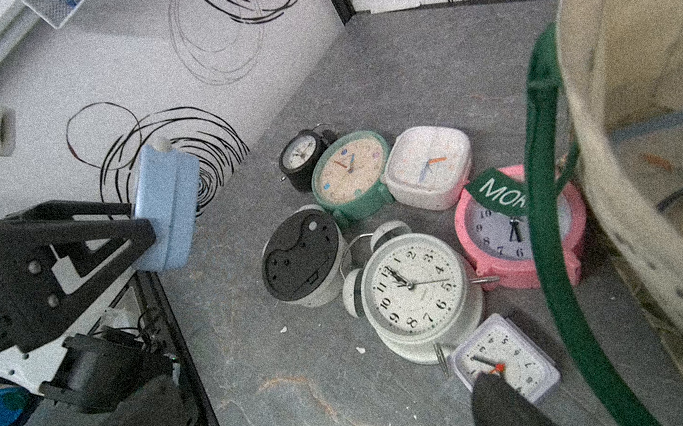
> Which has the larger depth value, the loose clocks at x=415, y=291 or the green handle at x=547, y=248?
the loose clocks
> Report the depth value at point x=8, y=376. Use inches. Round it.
13 inches
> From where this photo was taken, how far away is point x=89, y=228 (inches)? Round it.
7 inches
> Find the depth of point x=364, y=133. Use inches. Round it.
18 inches
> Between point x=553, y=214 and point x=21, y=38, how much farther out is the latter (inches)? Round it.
10 inches
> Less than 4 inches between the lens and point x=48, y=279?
no
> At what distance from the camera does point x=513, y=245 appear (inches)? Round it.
12 inches
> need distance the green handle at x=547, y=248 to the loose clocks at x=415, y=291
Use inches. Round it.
5 inches
